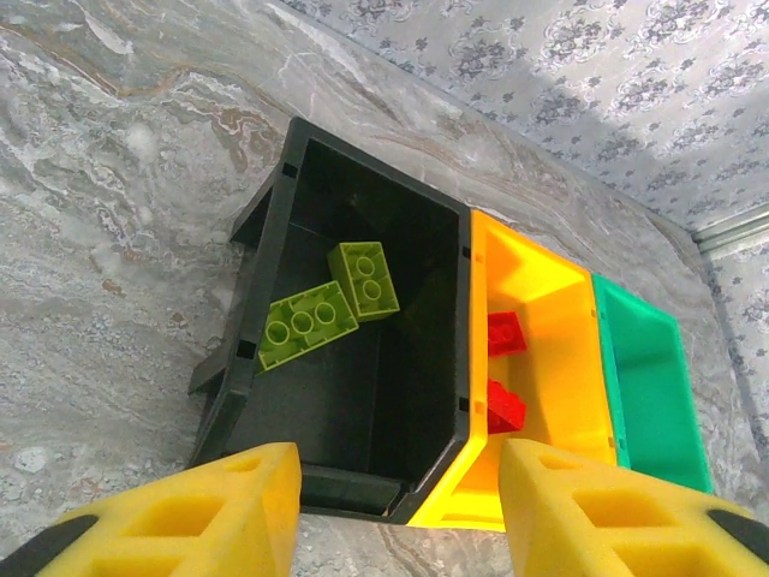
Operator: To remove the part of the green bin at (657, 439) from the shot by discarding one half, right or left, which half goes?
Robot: Right
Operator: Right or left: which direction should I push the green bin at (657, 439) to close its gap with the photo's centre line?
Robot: Left
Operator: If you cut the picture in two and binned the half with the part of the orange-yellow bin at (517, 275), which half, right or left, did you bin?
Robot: Right
